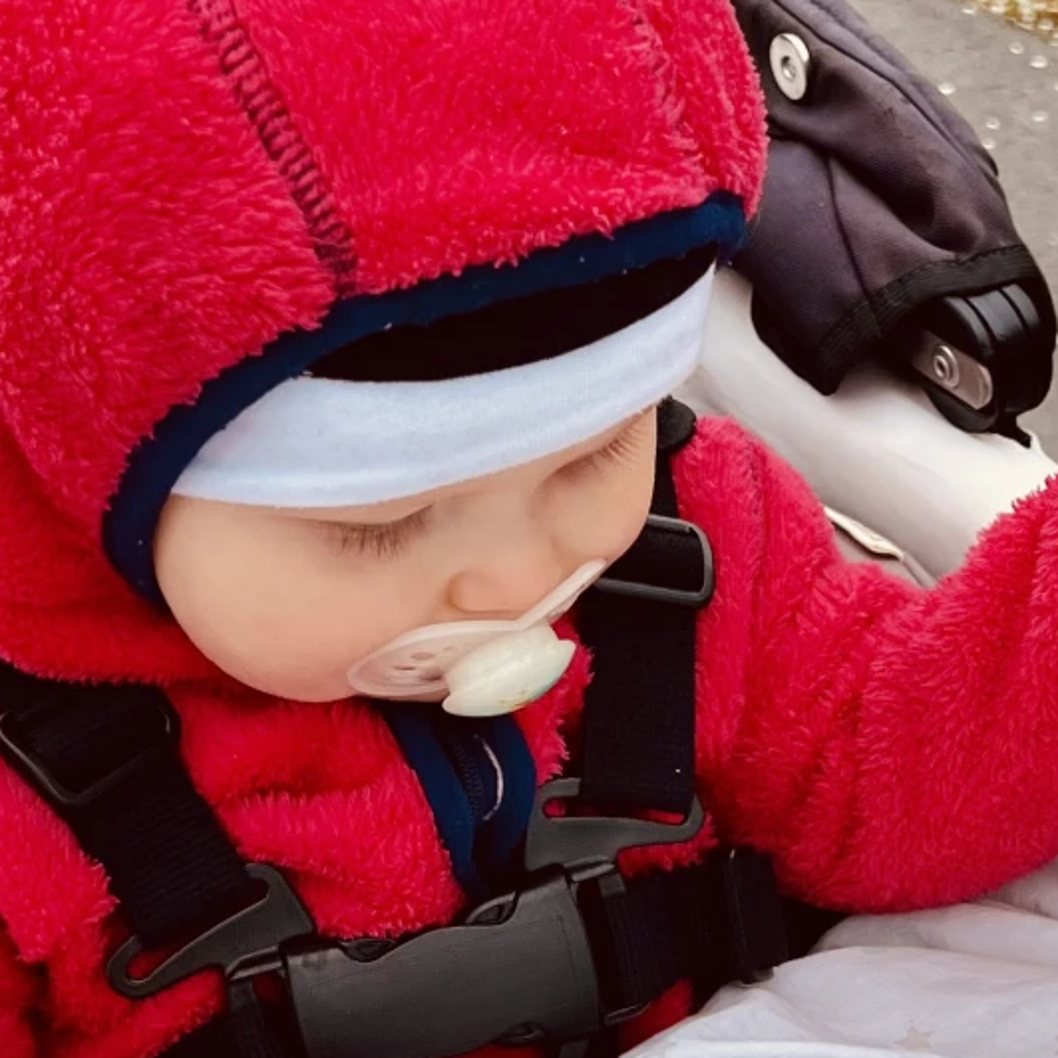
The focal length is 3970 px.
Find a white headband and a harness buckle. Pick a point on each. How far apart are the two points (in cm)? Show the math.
White headband: pixel (442, 418), depth ≈ 73.7 cm
Harness buckle: pixel (446, 993), depth ≈ 85.4 cm
Difference in the image plane ≈ 11.7 cm
Depth difference = 85.4 − 73.7 = 11.7 cm
Distance = √(difference in the image plane² + depth difference²) = √(11.7² + 11.7²) = 16.5 cm
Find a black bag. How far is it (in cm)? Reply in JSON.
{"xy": [878, 207], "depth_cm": 104.6}
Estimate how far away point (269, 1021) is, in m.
0.84
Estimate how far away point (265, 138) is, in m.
0.71
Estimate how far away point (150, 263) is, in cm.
71.0
